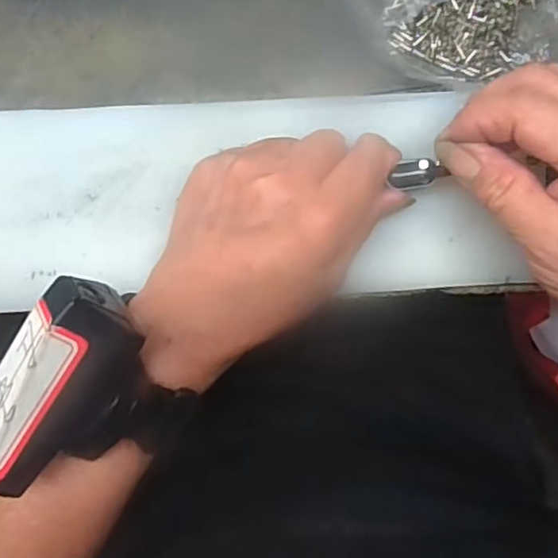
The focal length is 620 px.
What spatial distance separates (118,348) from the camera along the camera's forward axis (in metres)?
0.208

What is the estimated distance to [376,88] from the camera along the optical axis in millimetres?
290

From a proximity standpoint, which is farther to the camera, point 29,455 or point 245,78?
point 245,78

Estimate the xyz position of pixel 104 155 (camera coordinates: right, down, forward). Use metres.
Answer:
(-0.083, -0.060, 0.282)

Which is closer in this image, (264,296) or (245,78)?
(264,296)

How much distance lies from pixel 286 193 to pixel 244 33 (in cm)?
11.3

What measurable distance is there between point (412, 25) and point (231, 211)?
0.454 feet

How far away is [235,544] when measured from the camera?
23.7 centimetres

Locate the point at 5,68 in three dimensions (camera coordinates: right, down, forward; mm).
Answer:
(-135, -104, 284)

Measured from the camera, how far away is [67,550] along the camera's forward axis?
24.0cm

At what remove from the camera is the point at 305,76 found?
0.294 m

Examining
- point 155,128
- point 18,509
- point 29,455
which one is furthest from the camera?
point 155,128

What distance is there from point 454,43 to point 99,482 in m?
0.248

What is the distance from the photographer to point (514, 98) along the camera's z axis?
0.731ft

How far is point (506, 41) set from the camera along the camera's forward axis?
0.965 ft

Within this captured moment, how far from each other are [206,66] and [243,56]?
0.019 metres

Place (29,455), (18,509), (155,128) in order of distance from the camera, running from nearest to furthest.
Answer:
(29,455) → (18,509) → (155,128)

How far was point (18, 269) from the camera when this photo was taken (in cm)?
28.1

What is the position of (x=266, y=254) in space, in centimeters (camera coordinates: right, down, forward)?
(-0.5, -1.1, 23.4)

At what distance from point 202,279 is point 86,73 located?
12.8 centimetres

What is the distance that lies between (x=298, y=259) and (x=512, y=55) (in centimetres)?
16.2

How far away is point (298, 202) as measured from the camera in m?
0.227
